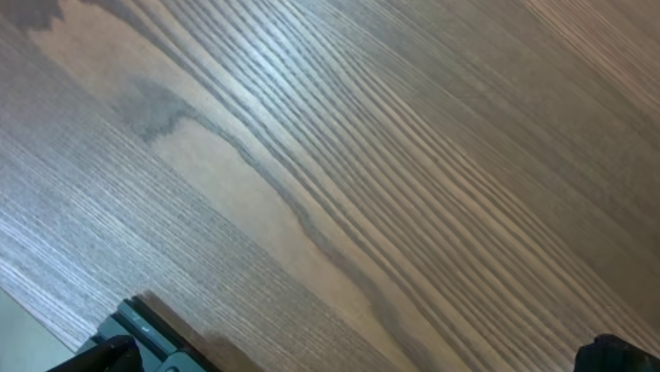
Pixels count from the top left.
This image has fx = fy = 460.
Tell me the distance from the camera to the surface at x=570, y=20.
(A) 729mm (B) 349mm
Answer:
(B)
How far is the surface at x=16, y=347 from the surface at x=3, y=224?
(A) 3669mm (B) 1994mm (C) 1083mm (D) 588mm
Answer:
(C)
Compared with the surface at x=16, y=347, is the surface at x=307, y=124 farther from the camera?
(A) No (B) Yes
Answer:
(A)
Depth to the surface at x=473, y=94, please.
(A) 346mm (B) 507mm (C) 1088mm (D) 743mm
Answer:
(A)
What's the camera depth reading for the surface at x=3, y=224?
(A) 350mm (B) 176mm
Answer:
(A)
Estimate depth: the surface at x=331, y=84.
(A) 492mm (B) 179mm (C) 352mm (D) 251mm
Answer:
(C)
